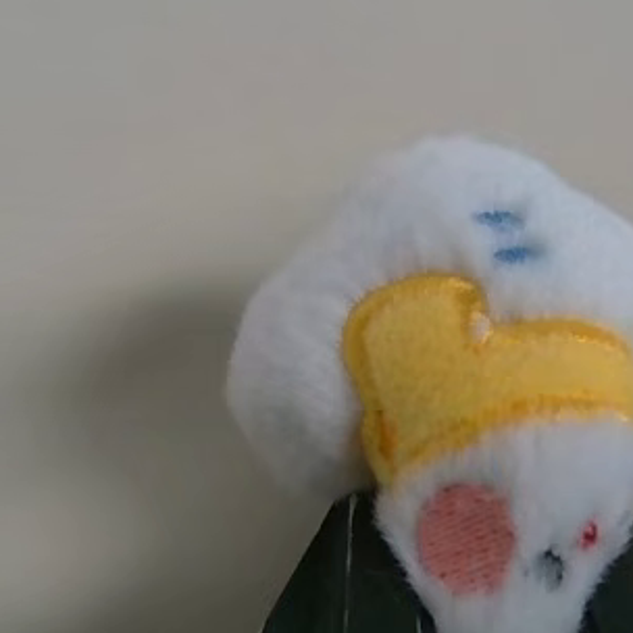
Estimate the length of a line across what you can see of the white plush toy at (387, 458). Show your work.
Real size ≈ 4.2 cm
Opposite edges: (234, 411), (629, 534)
Size in the image = sqrt((629 - 234)^2 + (534 - 411)^2) = 414 px
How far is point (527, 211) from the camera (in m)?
0.080
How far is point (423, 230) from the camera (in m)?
0.078
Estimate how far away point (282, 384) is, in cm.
8.1
